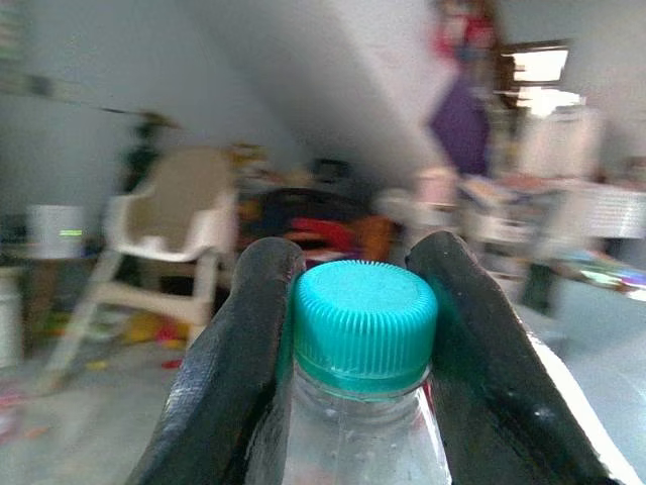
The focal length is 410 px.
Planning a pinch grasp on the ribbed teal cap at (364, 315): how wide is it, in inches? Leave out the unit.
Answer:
1.0
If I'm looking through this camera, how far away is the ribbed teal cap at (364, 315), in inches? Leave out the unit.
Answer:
2.9
